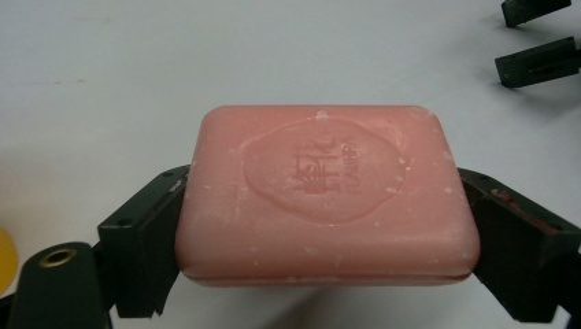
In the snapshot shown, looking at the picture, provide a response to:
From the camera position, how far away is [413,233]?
6.5 cm

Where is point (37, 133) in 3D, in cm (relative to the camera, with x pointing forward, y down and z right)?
(17.3, -1.8, -14.8)

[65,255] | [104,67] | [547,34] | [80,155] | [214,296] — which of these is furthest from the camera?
[547,34]

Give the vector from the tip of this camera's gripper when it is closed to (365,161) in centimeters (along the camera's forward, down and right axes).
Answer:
(-4.1, -0.8, 0.9)

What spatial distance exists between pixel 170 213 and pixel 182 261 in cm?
1.2

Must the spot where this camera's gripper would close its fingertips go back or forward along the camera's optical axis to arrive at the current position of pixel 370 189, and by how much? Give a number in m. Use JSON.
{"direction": "back", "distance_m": 0.044}

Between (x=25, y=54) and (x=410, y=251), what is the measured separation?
0.276m

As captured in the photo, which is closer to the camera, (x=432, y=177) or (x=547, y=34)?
(x=432, y=177)

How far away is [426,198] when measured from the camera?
0.069 m

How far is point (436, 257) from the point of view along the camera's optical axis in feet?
0.210

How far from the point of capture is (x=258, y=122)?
80mm

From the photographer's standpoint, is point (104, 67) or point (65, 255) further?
point (104, 67)

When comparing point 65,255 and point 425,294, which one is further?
point 425,294

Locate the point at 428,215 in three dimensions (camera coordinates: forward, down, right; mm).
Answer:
(67, 12, 31)

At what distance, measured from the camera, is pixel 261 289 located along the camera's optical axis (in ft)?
0.430

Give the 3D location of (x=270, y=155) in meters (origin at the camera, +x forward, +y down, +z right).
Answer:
(0.074, -0.002, -0.005)

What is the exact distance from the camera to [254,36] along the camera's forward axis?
231 mm

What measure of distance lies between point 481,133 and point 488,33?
116 millimetres

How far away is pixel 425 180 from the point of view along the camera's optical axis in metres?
0.071

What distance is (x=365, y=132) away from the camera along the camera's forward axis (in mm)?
78

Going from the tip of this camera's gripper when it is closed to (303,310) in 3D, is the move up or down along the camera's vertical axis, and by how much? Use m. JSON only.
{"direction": "down", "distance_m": 0.055}

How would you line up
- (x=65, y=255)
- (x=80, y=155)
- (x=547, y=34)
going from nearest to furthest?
(x=65, y=255) < (x=80, y=155) < (x=547, y=34)

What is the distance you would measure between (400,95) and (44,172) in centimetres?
21.7

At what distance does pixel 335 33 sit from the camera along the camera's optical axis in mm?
237

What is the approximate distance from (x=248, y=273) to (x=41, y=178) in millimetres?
154

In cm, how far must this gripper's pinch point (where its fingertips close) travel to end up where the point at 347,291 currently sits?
5.5

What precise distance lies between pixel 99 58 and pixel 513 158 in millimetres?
280
